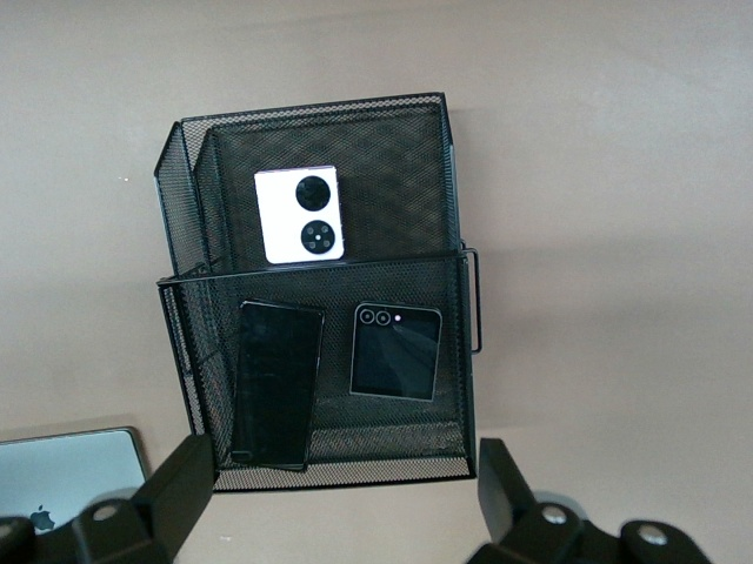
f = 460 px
**In this picture, how far from the camera is the black flip phone at (280, 334)? Measure in inches.**
15.4 inches

**Looking at the picture, what's the actual width of the black flip phone at (280, 334)? Measure in inches.**
2.8 inches

